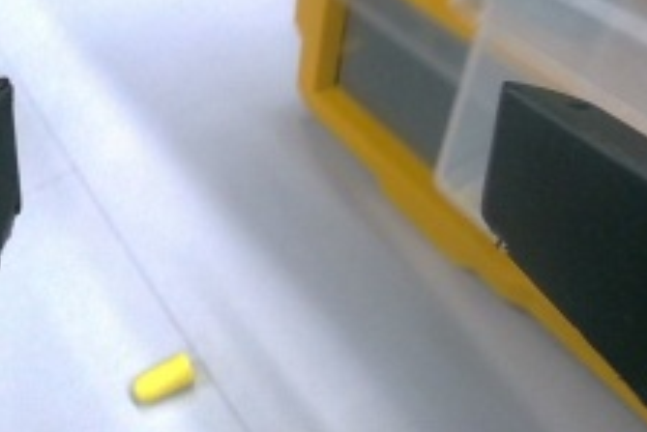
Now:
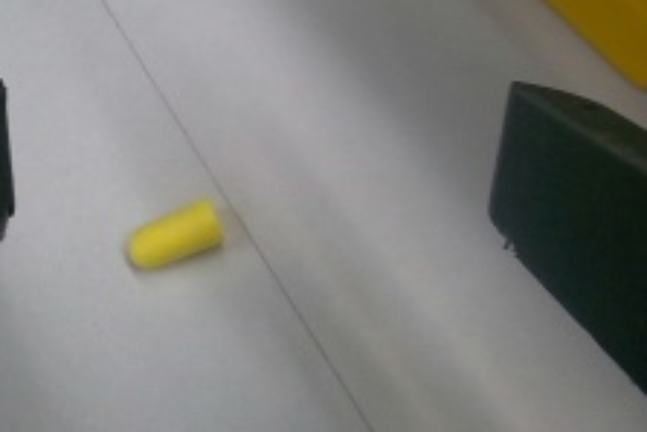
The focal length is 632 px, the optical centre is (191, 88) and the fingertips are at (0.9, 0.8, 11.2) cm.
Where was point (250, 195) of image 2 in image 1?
[212, 349]
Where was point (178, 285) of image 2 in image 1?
[166, 414]
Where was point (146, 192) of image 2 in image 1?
[142, 352]
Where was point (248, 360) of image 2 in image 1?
out of view
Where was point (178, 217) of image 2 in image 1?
[164, 365]
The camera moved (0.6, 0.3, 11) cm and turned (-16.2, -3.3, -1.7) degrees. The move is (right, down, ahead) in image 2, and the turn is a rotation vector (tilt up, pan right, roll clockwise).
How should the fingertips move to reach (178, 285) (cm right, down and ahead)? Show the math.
Same point in image 1: (166, 414)
Lens distortion: small
Without the rotation = (166, 414) rotated by (16.2, 3.3, 1.7) degrees = (197, 211)
Disparity in y = 211 - 285 = -74 px
Pixels from centre = 211 - 88 = 123 px
Depth = (focal length * move down - pixels from centre * move ahead) / disparity = (632 * 0.3 - 123 * 11) / (-74) = (189.6 - 1353) / (-74) = -1163.4 / (-74) = 15.7 cm
Right of the camera = (x - centre x) * depth / focal length = (178 - 191) * 15.7 / 632 = -0.3 cm
Down from the camera = (y - centre y) * depth / focal length = (285 - 88) * 15.7 / 632 = 4.9 cm
Offset = (right, down, depth) - fingertips = (-0.3, 4.9, 15.7) - (0.9, 0.8, 11.2) = (-1.2, 4.1, 4.5) cm
Between the fingers? no
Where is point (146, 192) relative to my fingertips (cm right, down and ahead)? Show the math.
Same point in image 1: (142, 352)
Lens distortion: small, but the parallax is too slight for a reliable depth
Estimated depth ≈ 17.8 cm
Right of the camera = (x - centre x) * depth / focal length = (146 - 191) * 17.8 / 632 = -1.3 cm
Down from the camera = (y - centre y) * depth / focal length = (192 - 88) * 17.8 / 632 = 2.9 cm
Offset = (right, down, depth) - fingertips = (-1.3, 2.9, 17.8) - (0.9, 0.8, 11.2) = (-2.2, 2.1, 6.6) cm
Between the fingers? no
